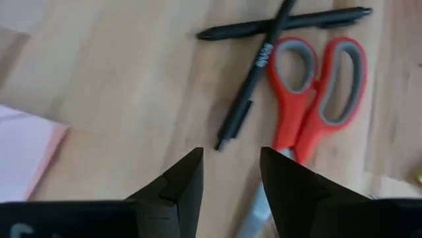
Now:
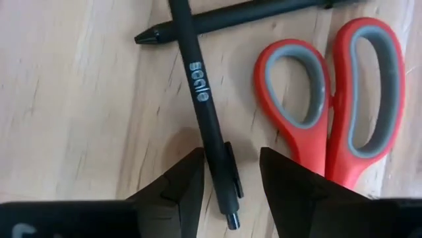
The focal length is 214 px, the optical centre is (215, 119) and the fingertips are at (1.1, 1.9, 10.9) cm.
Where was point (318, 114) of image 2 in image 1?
[305, 87]
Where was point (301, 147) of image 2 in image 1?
[287, 104]
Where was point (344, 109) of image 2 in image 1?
[325, 89]
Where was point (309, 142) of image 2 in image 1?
[294, 103]
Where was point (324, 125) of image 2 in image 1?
[307, 98]
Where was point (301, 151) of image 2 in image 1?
[287, 106]
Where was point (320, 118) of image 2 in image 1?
[306, 90]
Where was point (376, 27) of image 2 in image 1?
[353, 44]
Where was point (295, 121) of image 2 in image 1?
[290, 88]
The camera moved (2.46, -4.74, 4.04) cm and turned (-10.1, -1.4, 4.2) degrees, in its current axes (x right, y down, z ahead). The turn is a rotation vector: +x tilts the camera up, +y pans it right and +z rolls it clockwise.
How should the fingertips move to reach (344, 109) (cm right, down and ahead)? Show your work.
Match in image 1: (325, 89)
Lens distortion: small
Corrected for the turn = (325, 89) rotated by (10.1, 1.4, -4.2) degrees = (333, 40)
Parallax in y = 40 - 109 = -69 px
Pixels from centre = 40 - 119 = -79 px
Depth = (focal length * move down - pixels from centre * move ahead) / parallax = (214 * (-4.74) - (-79) * 4.04) / (-69) = (-1014.36 - (-319.16)) / (-69) = -695.2 / (-69) = 10.1 cm
Right of the camera = (x - centre x) * depth / focal length = (344 - 215) * 10.1 / 214 = 6.1 cm
Down from the camera = (y - centre y) * depth / focal length = (109 - 119) * 10.1 / 214 = -0.5 cm
From the fingertips = (right, down, depth) - fingertips = (6.1, -0.5, 10.1) - (1.1, 1.9, 10.9) = (5.0, -2.4, -0.8) cm
Between the fingers? no
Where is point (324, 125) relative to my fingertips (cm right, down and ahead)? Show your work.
Match in image 1: (307, 98)
Lens distortion: small
Corrected for the turn = (307, 98) rotated by (10.1, 1.4, -4.2) degrees = (314, 51)
Parallax in y = 51 - 125 = -74 px
Pixels from centre = 51 - 119 = -68 px
Depth = (focal length * move down - pixels from centre * move ahead) / parallax = (214 * (-4.74) - (-68) * 4.04) / (-74) = (-1014.36 - (-274.72)) / (-74) = -739.64 / (-74) = 10.0 cm
Right of the camera = (x - centre x) * depth / focal length = (324 - 215) * 10.0 / 214 = 5.1 cm
Down from the camera = (y - centre y) * depth / focal length = (125 - 119) * 10.0 / 214 = 0.3 cm
From the fingertips = (right, down, depth) - fingertips = (5.1, 0.3, 10.0) - (1.1, 1.9, 10.9) = (4.0, -1.6, -0.9) cm
Between the fingers? no
